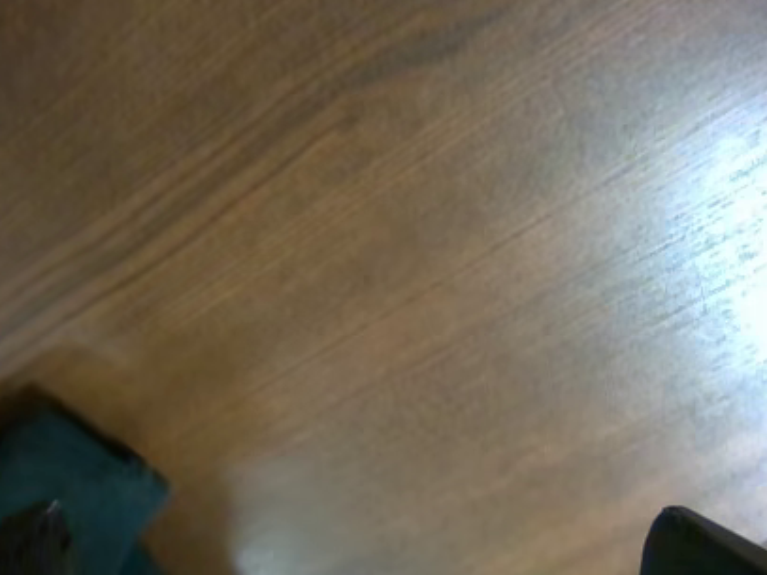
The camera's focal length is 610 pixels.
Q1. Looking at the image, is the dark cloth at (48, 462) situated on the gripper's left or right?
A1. left

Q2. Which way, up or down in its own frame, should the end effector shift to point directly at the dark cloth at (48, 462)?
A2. down

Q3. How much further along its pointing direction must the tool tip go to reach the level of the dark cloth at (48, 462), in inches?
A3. 6.1

